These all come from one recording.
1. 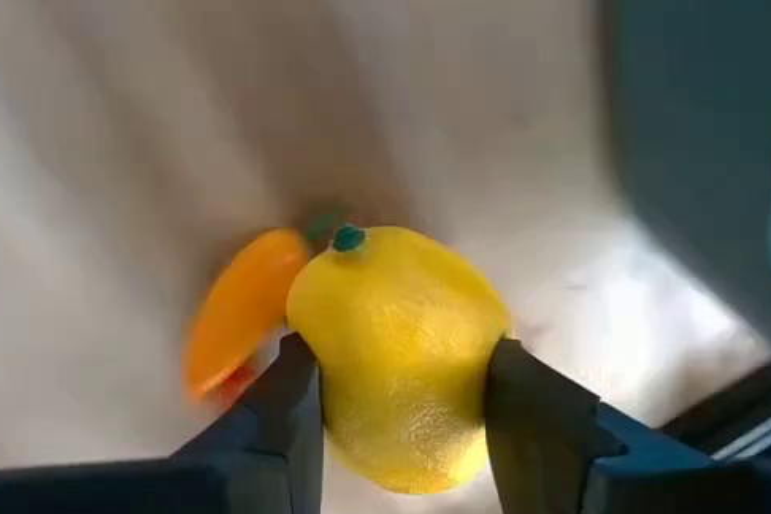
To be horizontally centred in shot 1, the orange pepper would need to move right.
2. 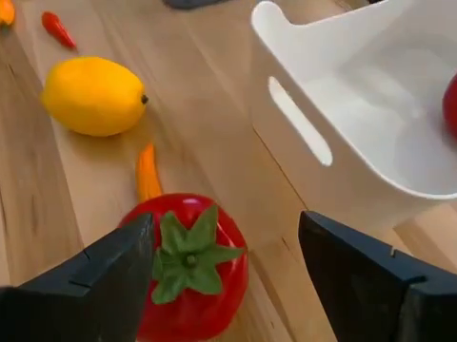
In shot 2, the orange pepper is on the left.
